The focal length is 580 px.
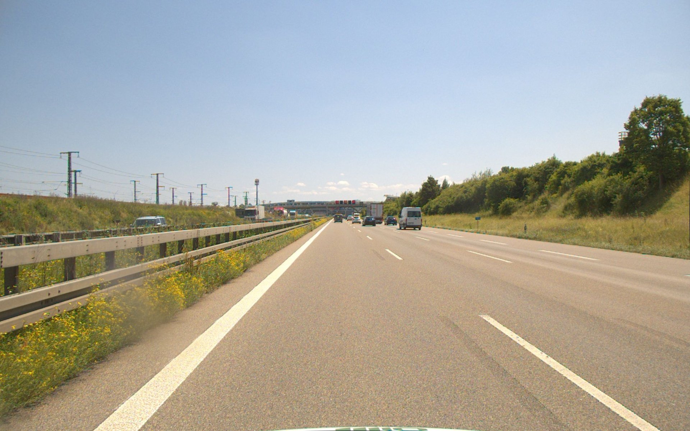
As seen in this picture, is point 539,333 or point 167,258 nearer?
point 539,333

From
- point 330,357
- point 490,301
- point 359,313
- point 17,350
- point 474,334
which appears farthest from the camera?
point 490,301

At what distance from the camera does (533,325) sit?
27.2 feet

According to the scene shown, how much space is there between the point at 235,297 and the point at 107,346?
5.18 metres

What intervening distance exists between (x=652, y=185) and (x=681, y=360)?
163 ft

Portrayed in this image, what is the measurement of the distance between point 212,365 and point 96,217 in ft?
219

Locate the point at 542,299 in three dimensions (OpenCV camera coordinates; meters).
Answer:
(3.60, 1.57, 10.90)

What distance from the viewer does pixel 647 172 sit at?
5246cm

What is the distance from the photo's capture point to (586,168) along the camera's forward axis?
6510 cm

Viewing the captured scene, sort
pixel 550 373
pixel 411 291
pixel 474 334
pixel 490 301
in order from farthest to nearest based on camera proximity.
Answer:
1. pixel 411 291
2. pixel 490 301
3. pixel 474 334
4. pixel 550 373

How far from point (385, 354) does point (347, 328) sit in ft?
4.76

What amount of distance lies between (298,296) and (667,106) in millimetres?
46801

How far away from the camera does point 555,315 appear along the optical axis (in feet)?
30.3

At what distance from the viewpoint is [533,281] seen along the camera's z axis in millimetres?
13939

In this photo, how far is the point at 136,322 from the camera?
6799 millimetres

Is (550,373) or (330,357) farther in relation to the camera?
(330,357)

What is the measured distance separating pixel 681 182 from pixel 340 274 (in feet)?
137

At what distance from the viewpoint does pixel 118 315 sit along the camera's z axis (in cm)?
658

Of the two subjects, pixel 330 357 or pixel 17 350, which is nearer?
pixel 17 350

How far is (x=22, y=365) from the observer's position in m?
4.49

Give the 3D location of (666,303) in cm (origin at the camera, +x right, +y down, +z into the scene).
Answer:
(579, 159, 1064)

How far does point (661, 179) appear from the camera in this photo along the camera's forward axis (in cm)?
4908

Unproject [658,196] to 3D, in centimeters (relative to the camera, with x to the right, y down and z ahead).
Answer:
(2503, -122, 4724)
